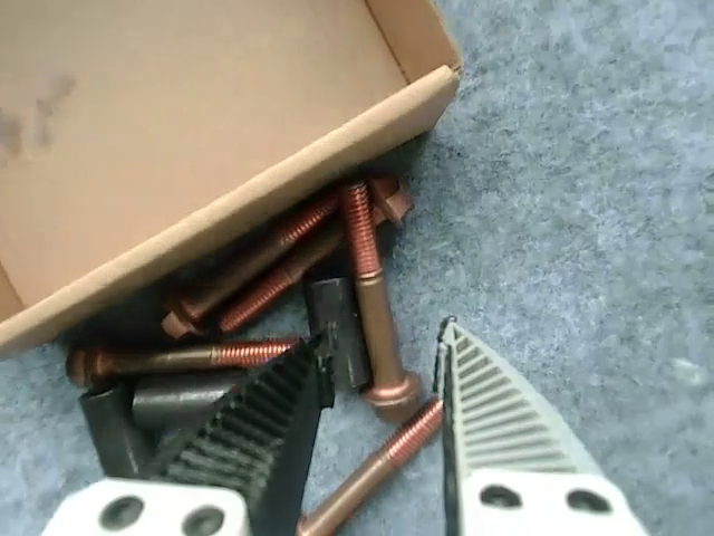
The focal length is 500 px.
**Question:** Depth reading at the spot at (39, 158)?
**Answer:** Roughly 167 millimetres.

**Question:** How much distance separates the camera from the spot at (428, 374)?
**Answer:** The spot at (428, 374) sits about 170 millimetres away.

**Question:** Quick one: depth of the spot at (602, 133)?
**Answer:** 162 millimetres or so.

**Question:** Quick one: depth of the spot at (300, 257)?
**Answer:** That's 163 millimetres.

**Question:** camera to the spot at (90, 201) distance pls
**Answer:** I'd say 168 millimetres.

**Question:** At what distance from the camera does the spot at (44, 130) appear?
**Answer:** Estimated at 166 millimetres.

